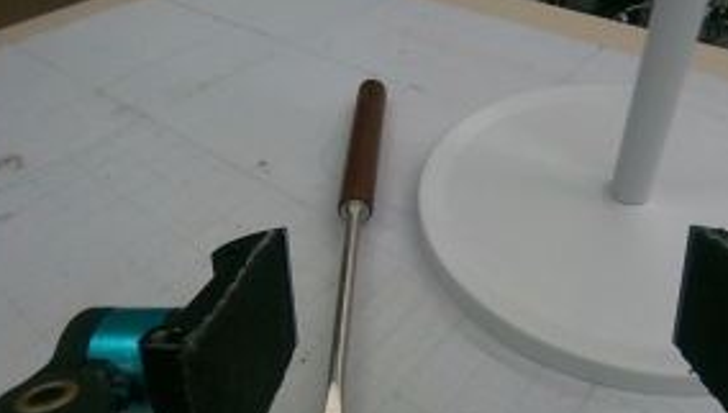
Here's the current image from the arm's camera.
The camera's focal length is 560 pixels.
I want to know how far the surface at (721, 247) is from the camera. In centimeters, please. 8.2 centimeters
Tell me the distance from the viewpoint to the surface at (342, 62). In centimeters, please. 41.4 centimeters
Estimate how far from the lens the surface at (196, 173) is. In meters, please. 0.328 meters
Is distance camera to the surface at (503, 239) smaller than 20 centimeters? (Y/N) N
